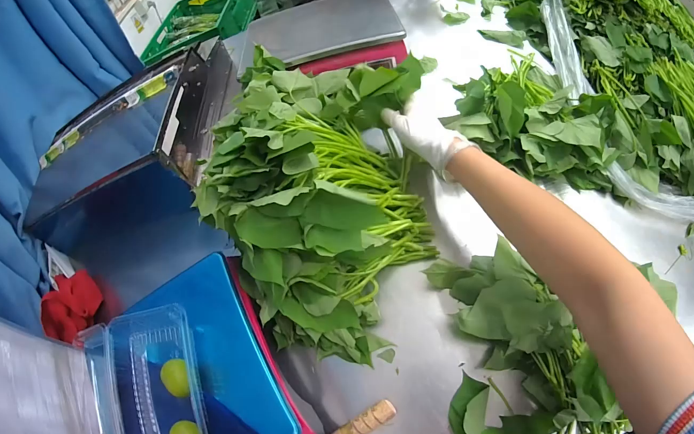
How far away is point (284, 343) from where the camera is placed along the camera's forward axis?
1.243 ft

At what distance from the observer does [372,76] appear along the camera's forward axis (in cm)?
38.6

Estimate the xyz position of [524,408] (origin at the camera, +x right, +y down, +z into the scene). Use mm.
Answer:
(202, 228, 298)

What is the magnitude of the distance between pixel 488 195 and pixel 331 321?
21.2 centimetres

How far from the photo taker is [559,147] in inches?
15.37

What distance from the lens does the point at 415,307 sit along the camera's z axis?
38.9 centimetres

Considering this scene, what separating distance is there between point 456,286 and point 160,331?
357 mm

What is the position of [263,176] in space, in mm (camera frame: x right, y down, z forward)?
(-87, -42, 335)

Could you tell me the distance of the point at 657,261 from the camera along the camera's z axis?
317 millimetres

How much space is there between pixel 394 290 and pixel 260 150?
0.774ft

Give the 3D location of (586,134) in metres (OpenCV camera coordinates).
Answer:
(0.322, -0.116, 0.351)

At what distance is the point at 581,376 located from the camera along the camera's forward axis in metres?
0.254

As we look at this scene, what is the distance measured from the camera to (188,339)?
28.0 centimetres

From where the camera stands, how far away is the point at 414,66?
40.9 centimetres

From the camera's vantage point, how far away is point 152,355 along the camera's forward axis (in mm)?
312

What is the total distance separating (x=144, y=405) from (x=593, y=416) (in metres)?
0.508
